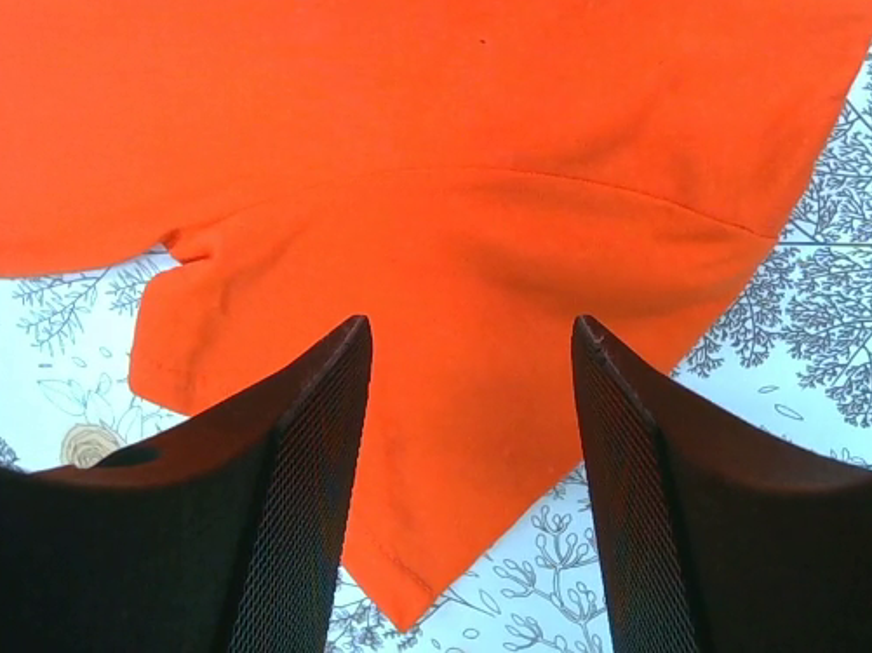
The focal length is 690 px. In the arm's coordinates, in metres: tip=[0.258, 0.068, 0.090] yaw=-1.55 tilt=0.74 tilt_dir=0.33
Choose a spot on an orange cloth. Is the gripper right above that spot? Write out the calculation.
Orange cloth: pixel (469, 82)
Spot straight below the gripper: (536, 261)
Offset right in the picture ≈ -0.022 m
Offset up in the picture ≈ 0.057 m
Picture right, in the arm's axes = (cos(yaw), sin(yaw)) = (cos(-1.55), sin(-1.55)) = (0.021, -1.000)
Picture up, in the arm's axes = (-sin(yaw), cos(yaw)) = (1.000, 0.021)
Move = offset right * picture right + offset up * picture up = -0.022 * (0.021, -1.000) + 0.057 * (1.000, 0.021) = (0.057, 0.023) m
Goal = tip + move = (0.258, 0.068) + (0.057, 0.023) = (0.315, 0.091) m
Distance to move = sqrt(0.057^2 + 0.023^2) = 0.061 m
Lined up (within 0.02 m)? 0.061 >= 0.02, so no
